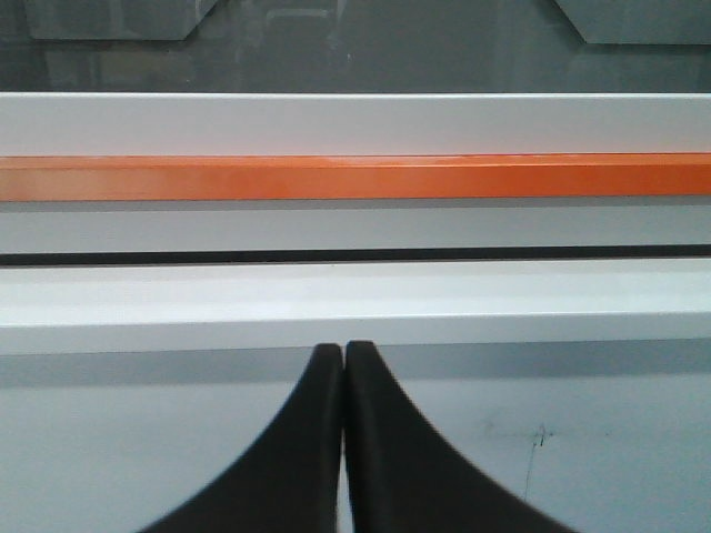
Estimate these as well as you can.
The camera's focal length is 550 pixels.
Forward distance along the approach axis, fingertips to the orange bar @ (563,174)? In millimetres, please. 216 millimeters
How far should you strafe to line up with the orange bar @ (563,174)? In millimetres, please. right: 134 millimeters
